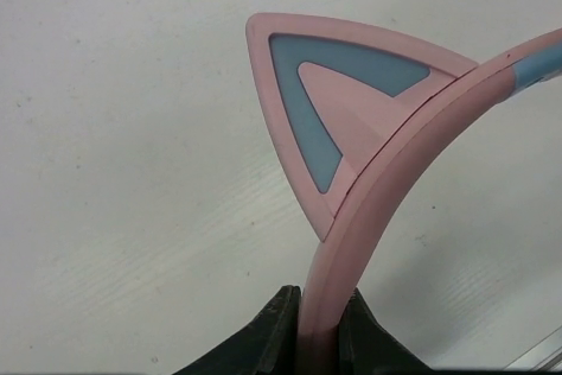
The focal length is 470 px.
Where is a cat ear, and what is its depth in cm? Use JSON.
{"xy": [340, 84], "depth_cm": 10.6}
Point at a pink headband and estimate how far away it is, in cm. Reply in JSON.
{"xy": [364, 102], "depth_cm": 10.7}
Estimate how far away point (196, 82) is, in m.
0.334
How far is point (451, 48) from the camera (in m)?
0.359
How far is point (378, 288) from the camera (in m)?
0.340
